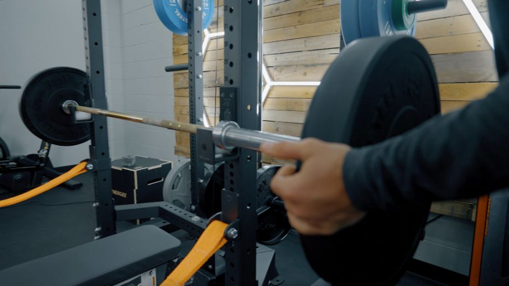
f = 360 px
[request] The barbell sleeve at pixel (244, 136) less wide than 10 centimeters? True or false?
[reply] True.
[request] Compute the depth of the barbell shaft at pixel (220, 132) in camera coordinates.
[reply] 102.3 centimeters.
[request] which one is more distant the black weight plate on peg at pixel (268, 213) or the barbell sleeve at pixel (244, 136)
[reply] The black weight plate on peg.
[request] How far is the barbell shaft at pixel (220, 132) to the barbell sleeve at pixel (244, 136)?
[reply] 9.5 centimeters.
